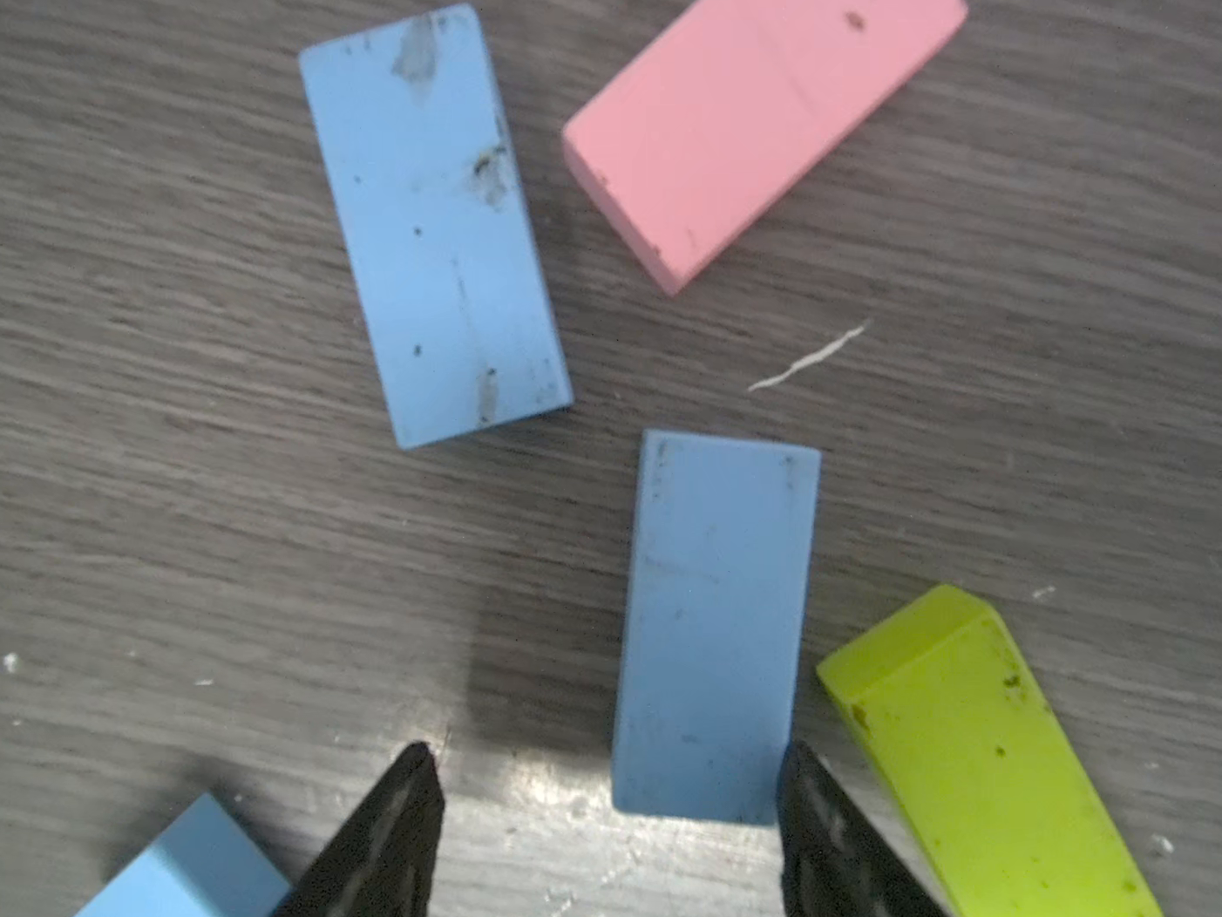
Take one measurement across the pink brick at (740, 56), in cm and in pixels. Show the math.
Actual size ≈ 2.8 cm
Endpoints: (693, 4), (829, 152)
Apparent size = sqrt((829 - 693)^2 + (152 - 4)^2) = 201 px
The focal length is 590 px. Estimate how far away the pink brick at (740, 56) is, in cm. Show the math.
Depth = focal length * actual size / apparent size = 590 * 2.8 / 201 = 8.2 cm
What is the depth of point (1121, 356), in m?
0.107
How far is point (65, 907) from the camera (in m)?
0.115
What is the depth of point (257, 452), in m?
0.110
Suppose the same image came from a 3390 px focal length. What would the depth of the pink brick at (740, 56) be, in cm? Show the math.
Depth = focal length * actual size / apparent size = 3390 * 2.8 / 201 = 47.2 cm
